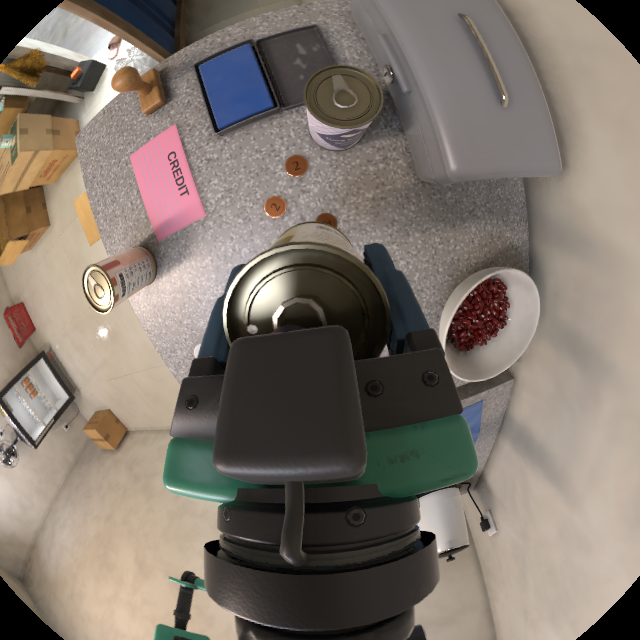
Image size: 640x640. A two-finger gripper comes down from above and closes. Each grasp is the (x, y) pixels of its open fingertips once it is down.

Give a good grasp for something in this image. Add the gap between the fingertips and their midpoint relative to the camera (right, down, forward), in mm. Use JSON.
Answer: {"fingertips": [[292, 101], [386, 121]], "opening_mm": 79, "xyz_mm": [16, -171, 149]}

